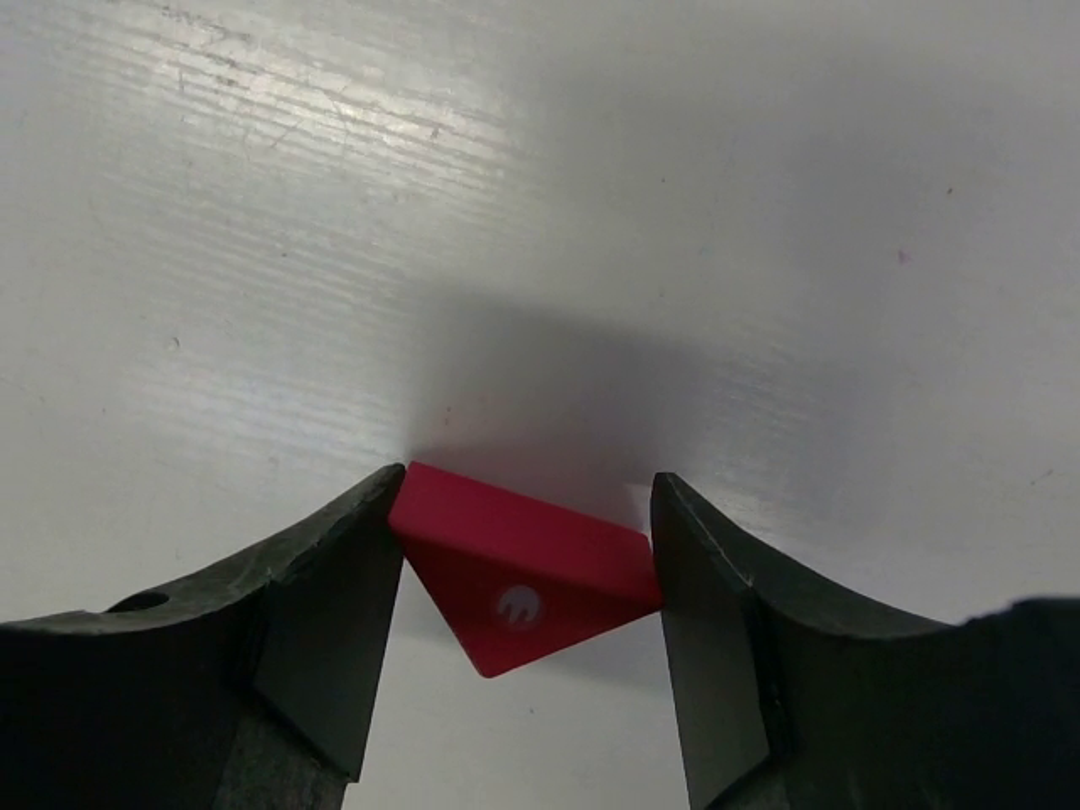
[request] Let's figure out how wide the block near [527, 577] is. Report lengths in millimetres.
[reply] 46 millimeters.
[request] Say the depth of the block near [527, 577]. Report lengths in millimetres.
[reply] 129 millimeters.
